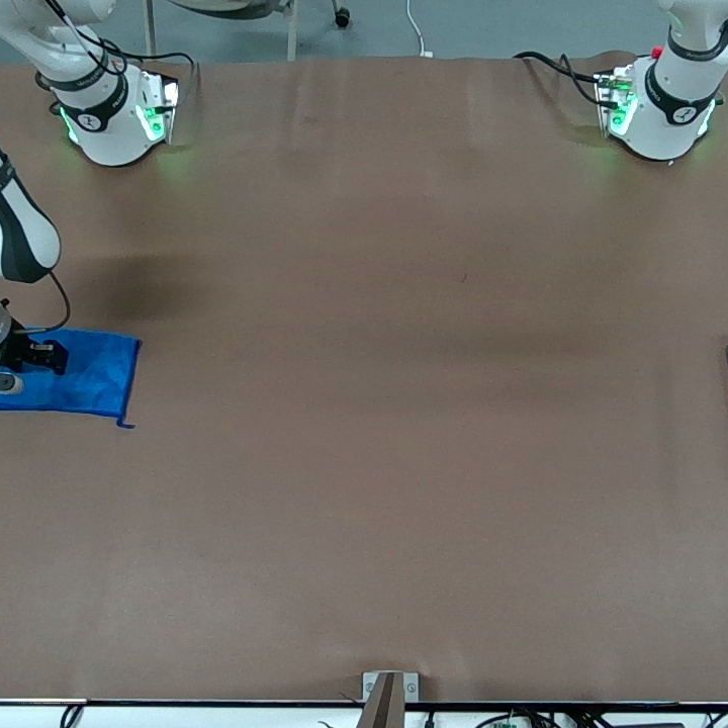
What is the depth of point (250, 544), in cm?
104.9
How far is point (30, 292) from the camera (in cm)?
121.2
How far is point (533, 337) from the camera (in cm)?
116.0
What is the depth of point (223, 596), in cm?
101.8
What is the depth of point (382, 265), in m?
1.216
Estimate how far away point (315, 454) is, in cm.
109.9
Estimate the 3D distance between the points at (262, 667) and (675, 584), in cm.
63.9
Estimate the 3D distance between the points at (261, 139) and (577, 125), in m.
0.637
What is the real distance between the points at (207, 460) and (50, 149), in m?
0.731
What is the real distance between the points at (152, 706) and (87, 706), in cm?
9.7
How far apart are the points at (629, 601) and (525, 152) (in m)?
0.838
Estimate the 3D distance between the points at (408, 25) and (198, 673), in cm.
235.7
